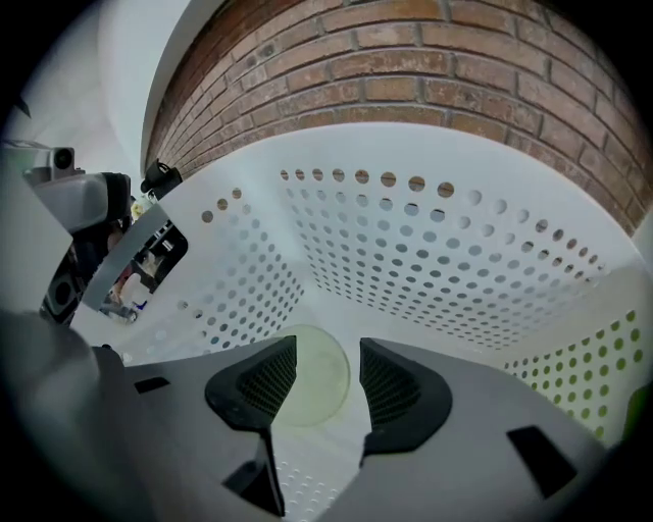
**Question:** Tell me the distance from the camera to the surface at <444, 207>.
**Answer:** 71 mm.

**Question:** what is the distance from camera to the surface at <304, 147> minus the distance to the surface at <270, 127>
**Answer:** -289 mm.

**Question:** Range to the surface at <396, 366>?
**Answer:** 64 mm.

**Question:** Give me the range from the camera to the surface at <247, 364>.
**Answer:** 63 mm.

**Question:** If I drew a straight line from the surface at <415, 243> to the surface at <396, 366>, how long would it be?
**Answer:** 78 mm.

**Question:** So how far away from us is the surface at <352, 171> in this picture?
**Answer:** 84 mm.

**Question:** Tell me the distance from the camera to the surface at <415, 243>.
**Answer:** 97 mm.

